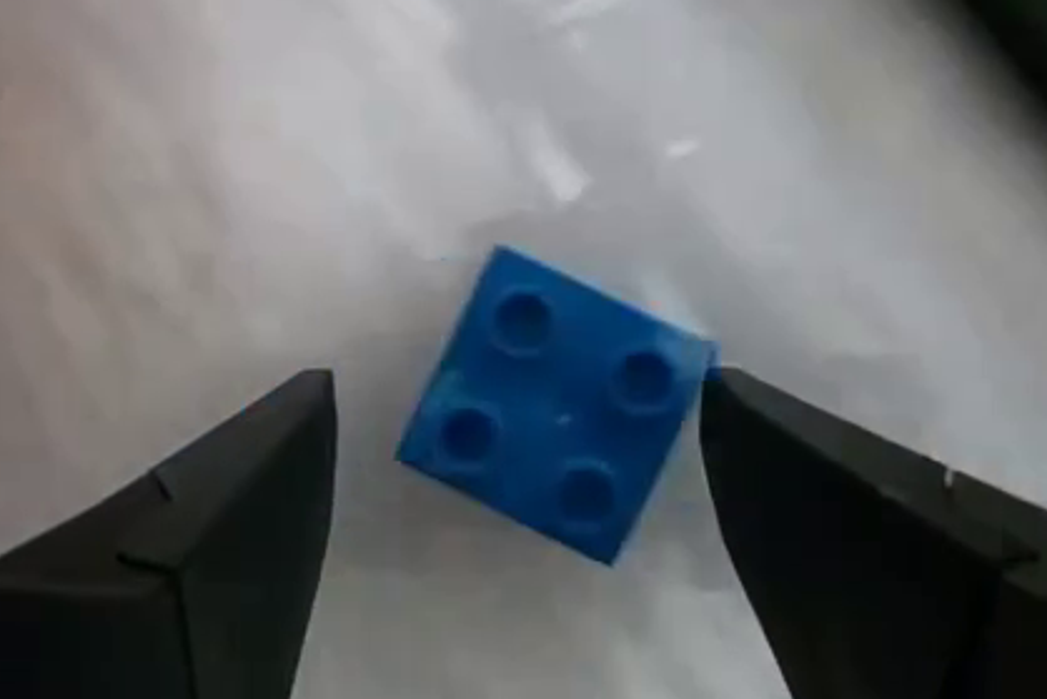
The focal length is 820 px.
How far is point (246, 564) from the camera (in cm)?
6.9
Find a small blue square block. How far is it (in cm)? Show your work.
Location: (554, 404)
Edges: (445, 350), (666, 457)
Apparent span = √((666 − 445)² + (457 − 350)²) = 246 px
Physical span ≈ 3.1 cm
Distance from the camera = focal length × physical span ÷ apparent span = 820 × 3.1 ÷ 246 = 10.3 cm
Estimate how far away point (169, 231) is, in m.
0.130
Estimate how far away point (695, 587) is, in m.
0.118
